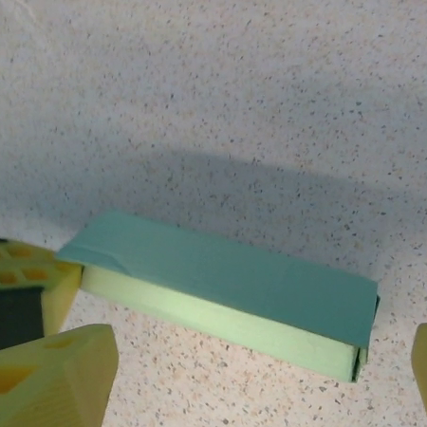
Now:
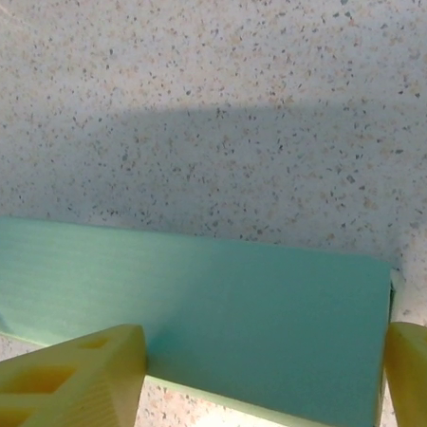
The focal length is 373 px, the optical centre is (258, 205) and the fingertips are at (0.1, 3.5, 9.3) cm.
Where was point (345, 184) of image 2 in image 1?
[343, 230]
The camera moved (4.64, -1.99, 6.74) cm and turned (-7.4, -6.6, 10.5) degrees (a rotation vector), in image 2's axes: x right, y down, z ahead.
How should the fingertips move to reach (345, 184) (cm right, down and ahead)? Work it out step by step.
Match in image 1: (343, 230)
Lens distortion: small
With the camera's turn undone = (343, 230) rotated by (7.4, 6.6, -10.5) degrees = (389, 161)
Parallax in x = 389 - 345 = 44 px
Pixels from centre = 389 - 258 = 131 px
Depth = (focal length · move right - pixels from centre · move ahead) / parallax = (373 · 4.64 - 131 · 6.74) / 44 = (1730.72 - 882.94) / 44 = 847.78 / 44 = 19.3 cm
Right of the camera = (x - centre x) · depth / focal length = (345 - 258) · 19.3 / 373 = 4.5 cm
Down from the camera = (y - centre y) · depth / focal length = (184 - 205) · 19.3 / 373 = -1.1 cm
Offset = (right, down, depth) - fingertips = (4.5, -1.1, 19.3) - (0.1, 3.5, 9.3) = (4.4, -4.6, 10.0) cm
If I closed now, would that point be between the fingertips? no
